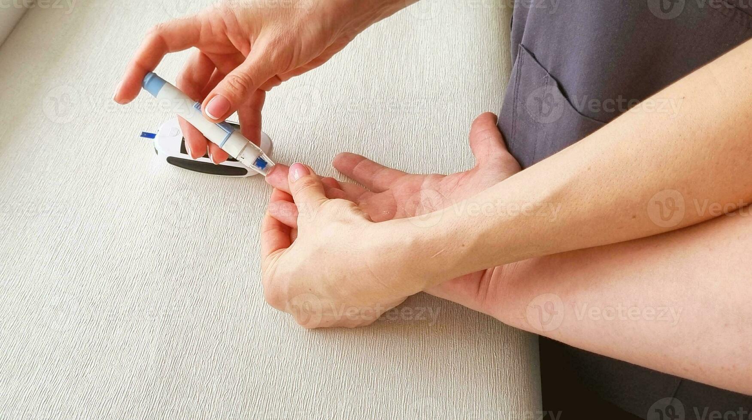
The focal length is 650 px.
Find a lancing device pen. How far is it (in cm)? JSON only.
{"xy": [208, 127], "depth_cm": 41.0}
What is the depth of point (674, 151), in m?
0.31
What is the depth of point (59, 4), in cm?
52.1
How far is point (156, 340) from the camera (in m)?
0.38
